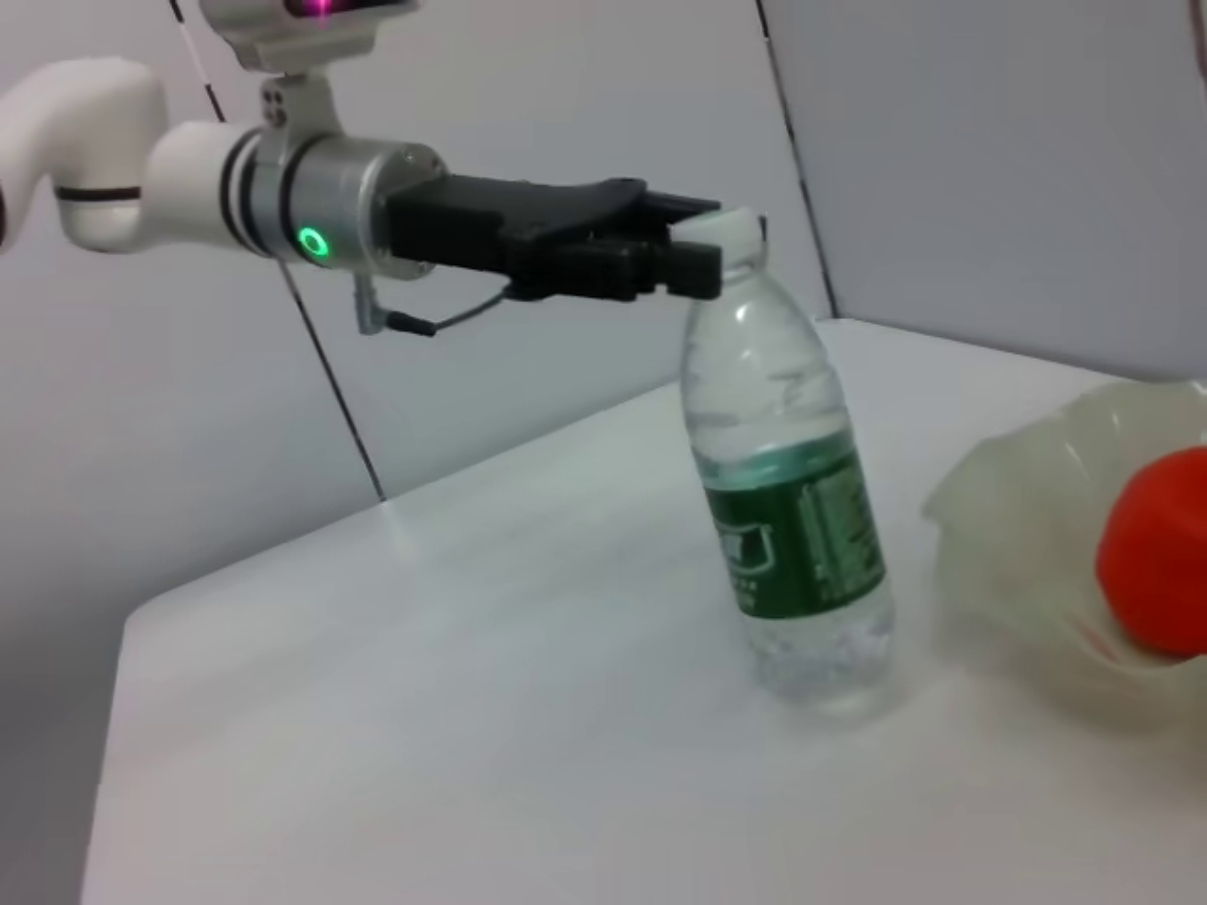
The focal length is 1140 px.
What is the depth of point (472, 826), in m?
0.458
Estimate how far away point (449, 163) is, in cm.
84.2
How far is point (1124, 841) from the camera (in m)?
0.350
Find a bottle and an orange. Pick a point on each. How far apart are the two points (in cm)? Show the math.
Bottle: at (791, 510), depth: about 41.9 cm
Orange: at (1157, 551), depth: about 40.3 cm
Difference across the image: about 12.5 cm
Depth difference = 41.9 - 40.3 = 1.6 cm
Straight-line distance = sqrt(difference across the image^2 + depth difference^2) = sqrt(12.5^2 + 1.6^2) = 12.6 cm
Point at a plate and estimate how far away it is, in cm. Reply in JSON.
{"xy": [1036, 510], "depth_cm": 48.5}
